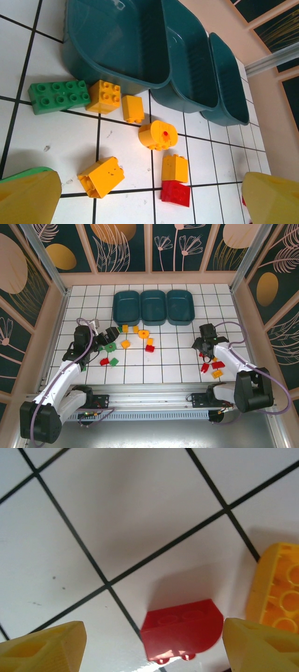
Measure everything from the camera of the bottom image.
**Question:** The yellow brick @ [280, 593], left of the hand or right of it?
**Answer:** right

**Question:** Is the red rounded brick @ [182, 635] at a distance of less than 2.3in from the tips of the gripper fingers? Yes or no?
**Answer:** yes

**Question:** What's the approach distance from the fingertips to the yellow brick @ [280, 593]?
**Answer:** 23mm

